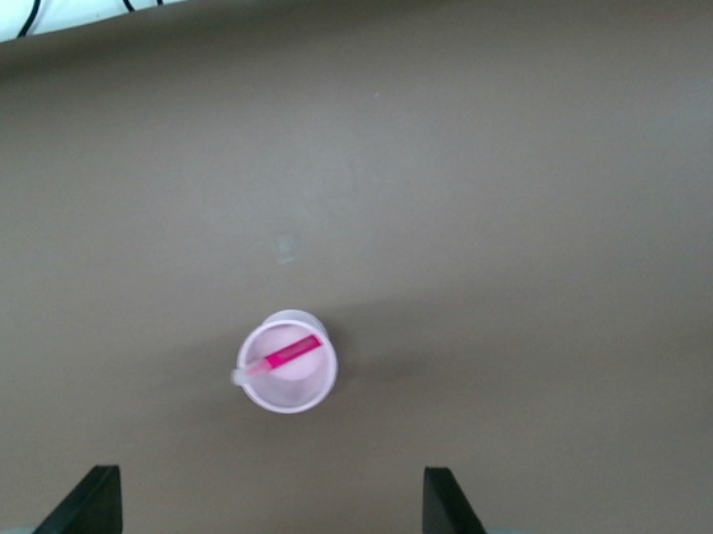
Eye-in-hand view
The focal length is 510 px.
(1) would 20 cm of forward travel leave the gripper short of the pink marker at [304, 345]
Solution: Yes
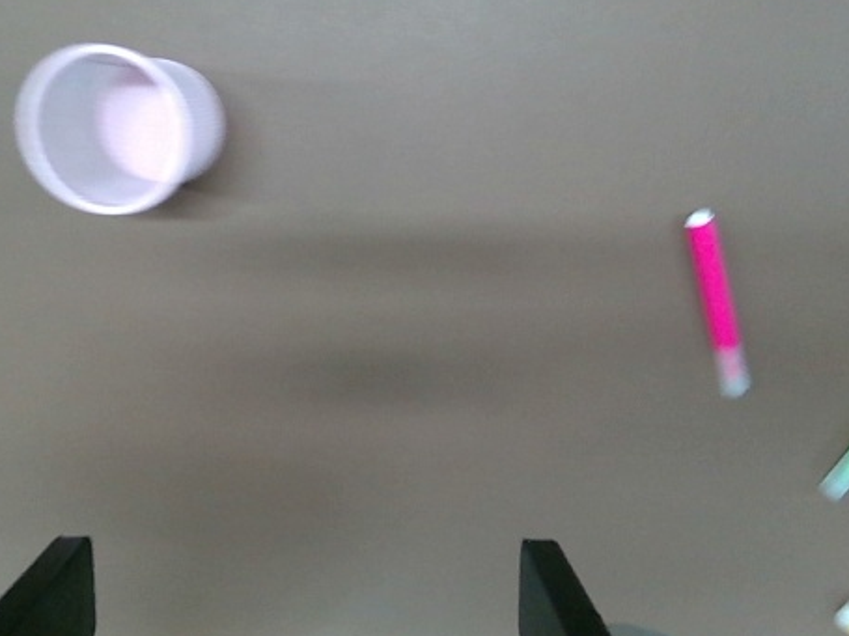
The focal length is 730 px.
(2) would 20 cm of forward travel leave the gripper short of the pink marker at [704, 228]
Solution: Yes
